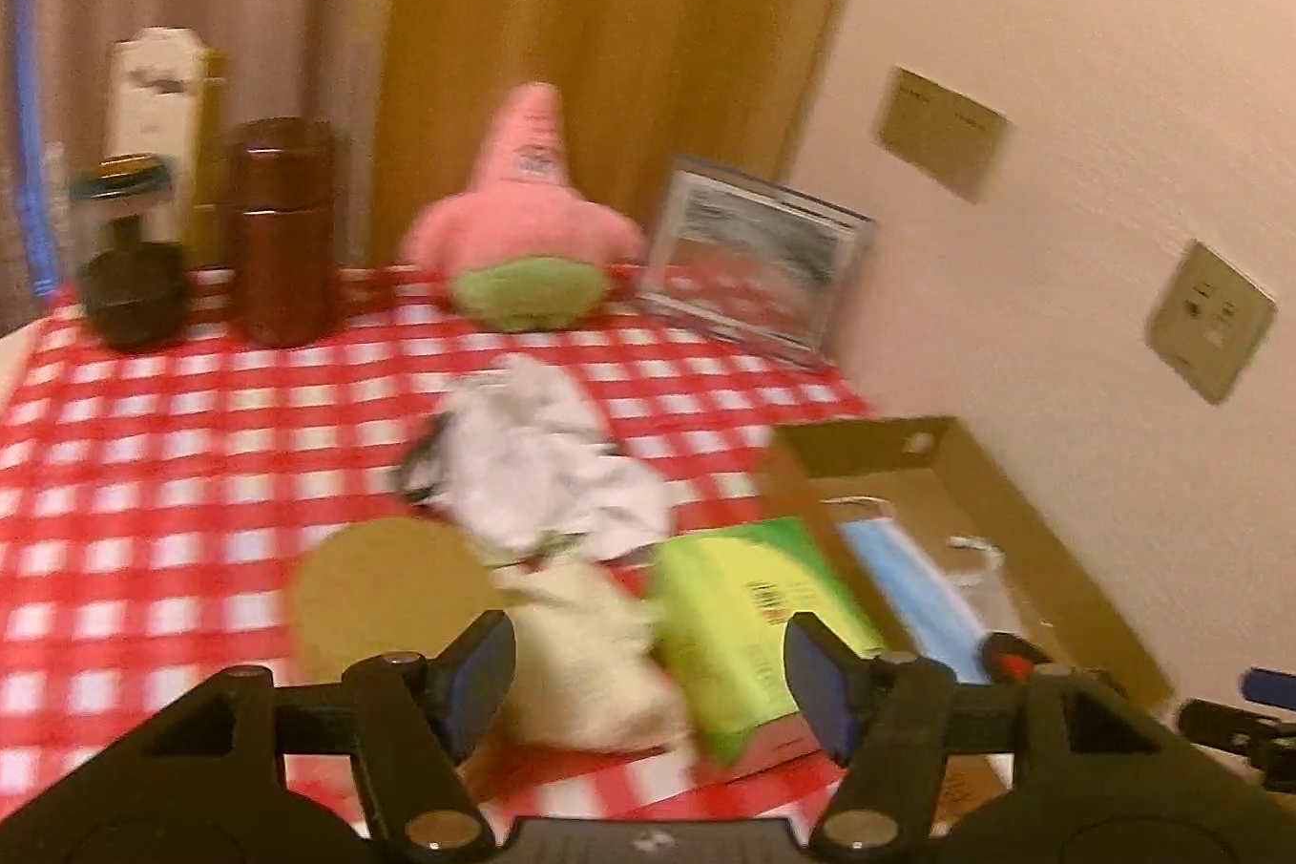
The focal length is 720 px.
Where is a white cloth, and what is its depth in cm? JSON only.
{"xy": [530, 471], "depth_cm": 48.1}
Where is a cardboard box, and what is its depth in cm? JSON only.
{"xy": [944, 488], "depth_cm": 64.7}
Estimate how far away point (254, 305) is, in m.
0.562
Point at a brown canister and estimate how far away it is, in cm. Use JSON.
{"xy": [281, 160], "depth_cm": 49.3}
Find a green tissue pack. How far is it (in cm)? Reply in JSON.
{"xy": [731, 587], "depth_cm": 39.0}
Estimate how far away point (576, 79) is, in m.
0.680
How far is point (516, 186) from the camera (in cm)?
63.4
